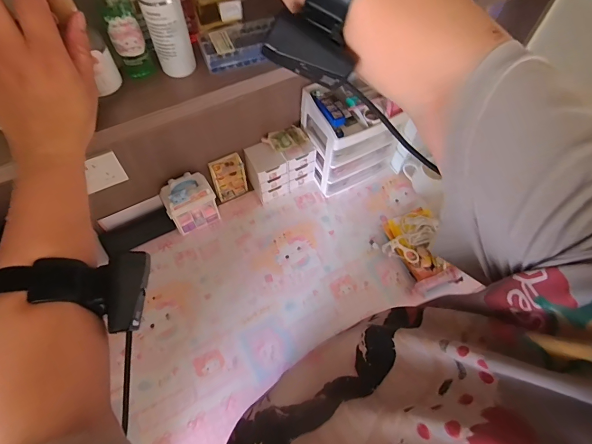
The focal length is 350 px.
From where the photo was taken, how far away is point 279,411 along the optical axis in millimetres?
288

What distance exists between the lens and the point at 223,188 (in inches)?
35.56

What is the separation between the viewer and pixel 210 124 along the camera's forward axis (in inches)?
31.81

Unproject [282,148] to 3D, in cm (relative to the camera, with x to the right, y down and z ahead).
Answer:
(-3.2, -17.6, 84.7)

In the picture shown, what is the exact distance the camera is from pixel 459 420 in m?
0.195

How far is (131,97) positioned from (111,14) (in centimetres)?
9.0

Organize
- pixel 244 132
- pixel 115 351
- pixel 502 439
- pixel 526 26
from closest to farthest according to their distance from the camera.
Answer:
pixel 502 439 → pixel 526 26 → pixel 115 351 → pixel 244 132

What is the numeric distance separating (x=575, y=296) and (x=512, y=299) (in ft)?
0.133

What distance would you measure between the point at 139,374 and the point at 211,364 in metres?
0.140

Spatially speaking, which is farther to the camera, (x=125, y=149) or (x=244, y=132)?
(x=244, y=132)

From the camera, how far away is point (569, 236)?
19.2 centimetres

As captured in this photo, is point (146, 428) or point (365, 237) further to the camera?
point (365, 237)

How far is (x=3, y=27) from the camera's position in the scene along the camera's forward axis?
0.868 feet

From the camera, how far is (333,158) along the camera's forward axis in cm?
81.6

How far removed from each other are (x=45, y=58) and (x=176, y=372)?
2.036 feet

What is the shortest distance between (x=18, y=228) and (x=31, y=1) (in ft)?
0.577

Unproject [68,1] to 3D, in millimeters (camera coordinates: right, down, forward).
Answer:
(-201, -194, 311)

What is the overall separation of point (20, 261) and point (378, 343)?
0.974 feet

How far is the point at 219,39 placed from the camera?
40.6 centimetres

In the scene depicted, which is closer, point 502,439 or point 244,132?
point 502,439

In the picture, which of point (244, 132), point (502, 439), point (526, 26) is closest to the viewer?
point (502, 439)

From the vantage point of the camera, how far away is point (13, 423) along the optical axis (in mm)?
234

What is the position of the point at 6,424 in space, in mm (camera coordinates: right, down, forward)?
(-191, 134, 233)
